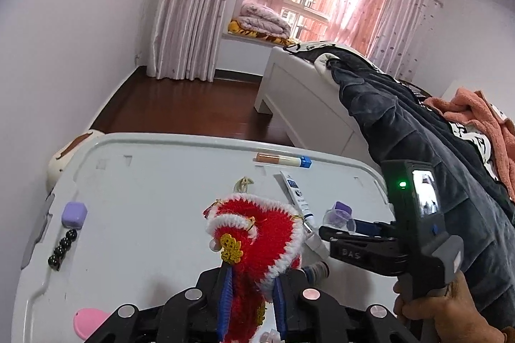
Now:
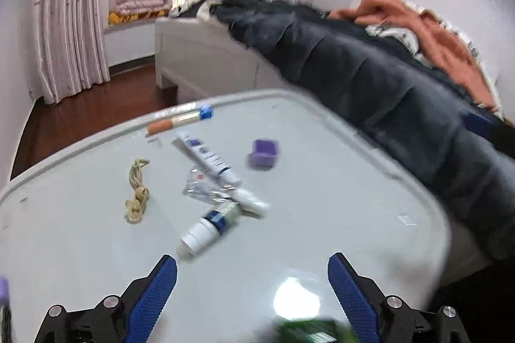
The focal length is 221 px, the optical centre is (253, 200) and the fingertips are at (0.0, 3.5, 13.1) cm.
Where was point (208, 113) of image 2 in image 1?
[307, 163]
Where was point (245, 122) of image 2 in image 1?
[332, 182]
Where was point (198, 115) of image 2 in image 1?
[299, 161]
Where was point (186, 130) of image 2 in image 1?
[288, 171]
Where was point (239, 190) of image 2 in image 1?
[315, 236]
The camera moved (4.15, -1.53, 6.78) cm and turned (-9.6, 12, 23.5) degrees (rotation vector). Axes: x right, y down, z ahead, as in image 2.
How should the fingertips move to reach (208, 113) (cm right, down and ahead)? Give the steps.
Match in image 1: (307, 163)
Lens distortion: too large to triangulate
Depth by eye: about 32.3 cm
Right of the camera: about -7.1 cm
Down from the camera: about -13.7 cm
Offset = (right, down, depth) - fingertips = (-7.1, -13.7, 32.3) - (0.0, 3.5, 13.1) = (-7.1, -17.2, 19.2) cm
Would the fingertips close on that exact spot? no
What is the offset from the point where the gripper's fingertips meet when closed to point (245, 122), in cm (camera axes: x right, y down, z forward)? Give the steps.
Match in image 1: (332, 182)
Lens distortion: too large to triangulate
Depth by eye: about 33.9 cm
Right of the camera: about -1.3 cm
Down from the camera: about -12.5 cm
Offset = (right, down, depth) - fingertips = (-1.3, -12.5, 33.9) - (0.0, 3.5, 13.1) = (-1.3, -16.0, 20.8) cm
Would the fingertips close on that exact spot? no
